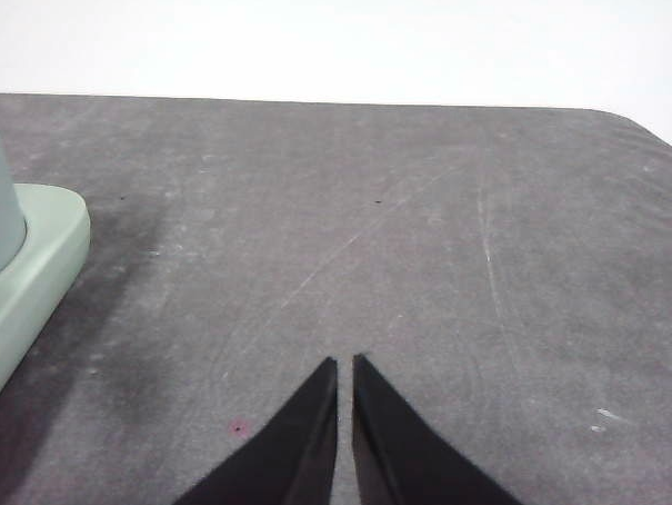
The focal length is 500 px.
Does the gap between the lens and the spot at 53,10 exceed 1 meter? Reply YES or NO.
NO

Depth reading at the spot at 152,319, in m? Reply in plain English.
The spot at 152,319 sits about 0.311 meters away.

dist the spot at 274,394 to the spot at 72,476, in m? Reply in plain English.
About 0.097 meters.

